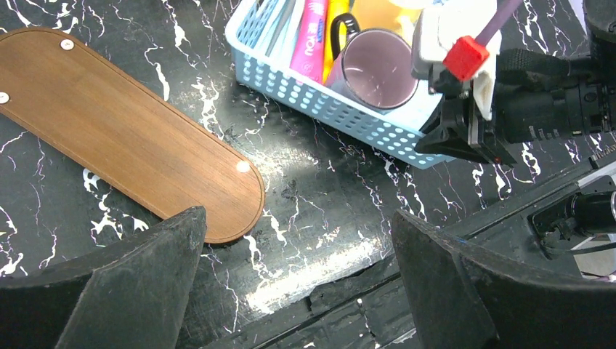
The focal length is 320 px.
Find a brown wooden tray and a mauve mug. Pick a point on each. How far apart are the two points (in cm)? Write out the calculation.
Brown wooden tray: pixel (78, 102), depth ≈ 31.0 cm
Mauve mug: pixel (370, 78), depth ≈ 33.3 cm
Gap across the image ≈ 29.9 cm
Depth gap = 33.3 − 31.0 = 2.3 cm
Total distance = √(gap across the image² + depth gap²) = √(29.9² + 2.3²) = 30.0 cm
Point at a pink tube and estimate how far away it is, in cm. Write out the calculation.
Position in the image: (306, 61)
Edges: (298, 39), (324, 41)
Size in the image = √((324 − 298)² + (41 − 39)²) = 26 px
Actual size ≈ 3.2 cm
Distance from the camera = focal length × actual size / size in the image = 320 × 3.2 / 26 = 39.4 cm
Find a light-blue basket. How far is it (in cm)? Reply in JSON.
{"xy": [388, 131], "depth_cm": 34.2}
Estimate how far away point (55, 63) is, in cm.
31.2
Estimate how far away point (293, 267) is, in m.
0.36
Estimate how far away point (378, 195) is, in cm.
40.7
